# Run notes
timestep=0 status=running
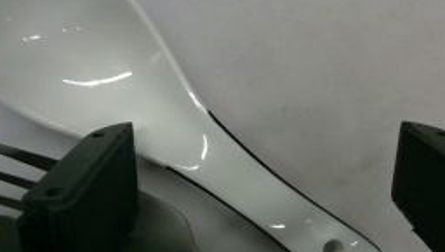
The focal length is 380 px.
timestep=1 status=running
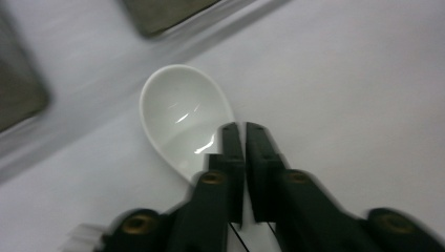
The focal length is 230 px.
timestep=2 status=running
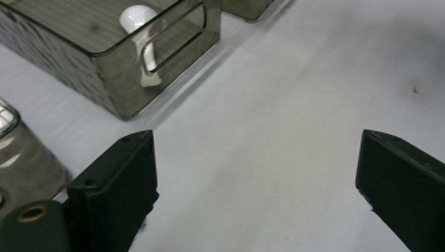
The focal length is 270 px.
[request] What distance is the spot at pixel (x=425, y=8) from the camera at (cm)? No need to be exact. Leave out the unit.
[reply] 36
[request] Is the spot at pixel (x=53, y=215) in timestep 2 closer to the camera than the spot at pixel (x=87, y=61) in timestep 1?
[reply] yes
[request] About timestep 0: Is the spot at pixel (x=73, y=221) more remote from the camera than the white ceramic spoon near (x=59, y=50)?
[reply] no
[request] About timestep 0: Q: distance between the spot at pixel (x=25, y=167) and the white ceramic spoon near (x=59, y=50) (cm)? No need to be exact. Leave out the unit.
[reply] 3
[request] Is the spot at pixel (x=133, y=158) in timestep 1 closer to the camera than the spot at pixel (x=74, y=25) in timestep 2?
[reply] yes
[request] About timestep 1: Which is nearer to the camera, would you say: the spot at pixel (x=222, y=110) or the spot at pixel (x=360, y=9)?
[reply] spot at pixel (x=222, y=110)
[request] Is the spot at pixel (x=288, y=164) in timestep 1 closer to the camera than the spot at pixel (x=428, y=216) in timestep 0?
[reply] no
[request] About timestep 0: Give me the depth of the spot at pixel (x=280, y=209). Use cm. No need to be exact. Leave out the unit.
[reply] 10
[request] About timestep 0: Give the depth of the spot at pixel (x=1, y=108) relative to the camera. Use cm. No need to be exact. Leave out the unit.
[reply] 11
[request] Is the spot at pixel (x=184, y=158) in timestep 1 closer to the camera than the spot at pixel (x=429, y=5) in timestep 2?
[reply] yes
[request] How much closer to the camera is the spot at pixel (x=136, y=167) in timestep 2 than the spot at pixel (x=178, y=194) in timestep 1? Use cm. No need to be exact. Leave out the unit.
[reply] 3
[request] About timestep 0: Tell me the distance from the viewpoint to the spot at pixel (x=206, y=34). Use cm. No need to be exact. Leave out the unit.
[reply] 12
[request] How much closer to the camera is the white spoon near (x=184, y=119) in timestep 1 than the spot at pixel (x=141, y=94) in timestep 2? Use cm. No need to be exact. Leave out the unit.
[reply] 14
